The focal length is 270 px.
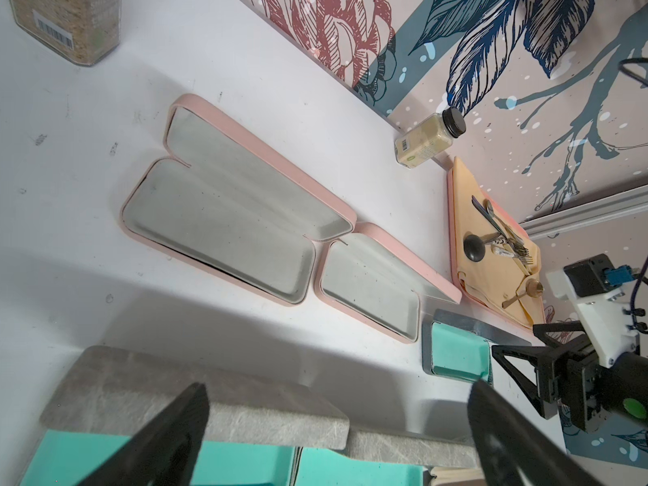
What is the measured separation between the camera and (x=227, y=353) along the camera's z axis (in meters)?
0.231

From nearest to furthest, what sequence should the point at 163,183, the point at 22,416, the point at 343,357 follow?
1. the point at 22,416
2. the point at 163,183
3. the point at 343,357

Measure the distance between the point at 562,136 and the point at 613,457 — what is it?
621mm

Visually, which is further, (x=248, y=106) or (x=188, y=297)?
(x=248, y=106)

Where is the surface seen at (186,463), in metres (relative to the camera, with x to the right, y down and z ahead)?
(-0.041, 0.062, 0.086)

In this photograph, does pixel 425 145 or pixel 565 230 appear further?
pixel 565 230

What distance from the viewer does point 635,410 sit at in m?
0.211

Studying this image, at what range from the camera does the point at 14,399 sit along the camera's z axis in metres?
0.163

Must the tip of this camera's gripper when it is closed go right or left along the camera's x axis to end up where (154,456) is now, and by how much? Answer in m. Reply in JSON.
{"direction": "left", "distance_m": 0.047}

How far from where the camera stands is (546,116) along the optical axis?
49.5 centimetres

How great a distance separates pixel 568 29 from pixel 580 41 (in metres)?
0.033

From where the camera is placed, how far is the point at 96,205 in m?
0.206

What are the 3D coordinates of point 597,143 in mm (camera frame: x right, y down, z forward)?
(567, -192, 536)

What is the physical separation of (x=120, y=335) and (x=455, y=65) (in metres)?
0.544

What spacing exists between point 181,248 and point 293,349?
0.433 ft

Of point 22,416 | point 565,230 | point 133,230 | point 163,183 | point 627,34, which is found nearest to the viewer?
point 22,416

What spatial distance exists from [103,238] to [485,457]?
0.819 feet

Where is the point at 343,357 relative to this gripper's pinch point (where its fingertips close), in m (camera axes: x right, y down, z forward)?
(0.017, 0.067, 0.200)

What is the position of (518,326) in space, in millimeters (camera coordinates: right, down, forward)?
(408, 164, 556)

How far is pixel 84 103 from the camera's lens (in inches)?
8.58

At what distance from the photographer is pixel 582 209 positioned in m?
0.671

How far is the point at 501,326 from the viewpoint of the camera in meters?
0.512

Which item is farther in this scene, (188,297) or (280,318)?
(280,318)

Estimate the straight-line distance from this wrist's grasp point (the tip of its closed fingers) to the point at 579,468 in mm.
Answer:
64

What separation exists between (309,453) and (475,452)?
157mm

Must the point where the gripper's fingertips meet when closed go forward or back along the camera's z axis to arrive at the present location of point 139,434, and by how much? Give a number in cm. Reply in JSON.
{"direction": "back", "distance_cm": 2.2}

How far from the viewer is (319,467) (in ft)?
0.790
